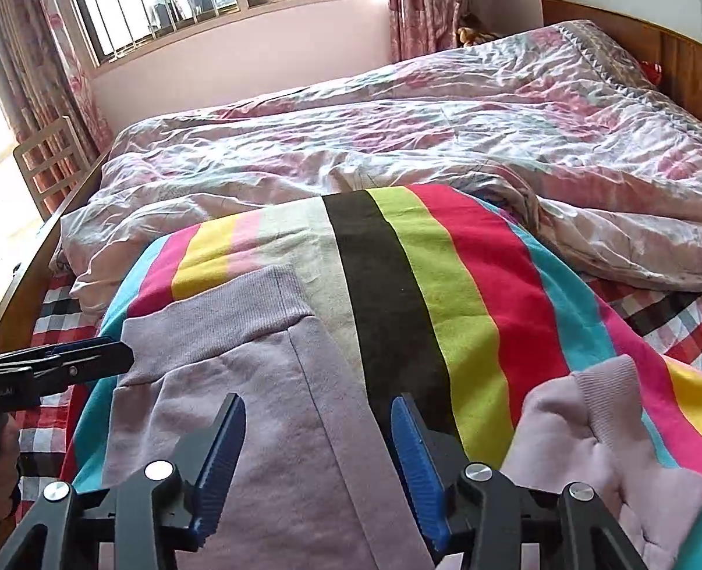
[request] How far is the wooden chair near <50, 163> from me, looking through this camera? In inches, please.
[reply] 44.2
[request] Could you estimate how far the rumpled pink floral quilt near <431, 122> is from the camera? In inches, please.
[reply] 32.7
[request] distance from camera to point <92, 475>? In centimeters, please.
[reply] 17.2
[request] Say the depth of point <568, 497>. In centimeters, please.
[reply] 6.3
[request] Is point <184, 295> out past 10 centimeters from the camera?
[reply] yes
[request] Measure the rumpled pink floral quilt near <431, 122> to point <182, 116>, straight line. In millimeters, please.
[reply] 819
